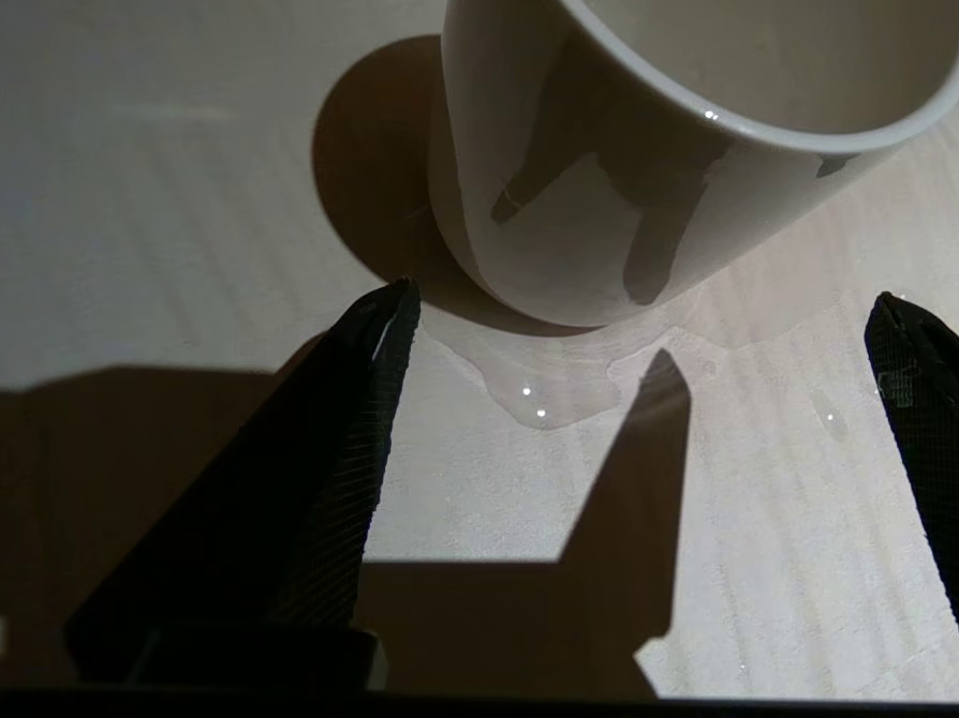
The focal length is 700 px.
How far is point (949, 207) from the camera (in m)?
0.245
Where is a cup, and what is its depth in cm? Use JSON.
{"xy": [690, 130], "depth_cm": 8.6}
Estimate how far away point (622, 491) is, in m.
0.180
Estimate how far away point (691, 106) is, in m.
0.082
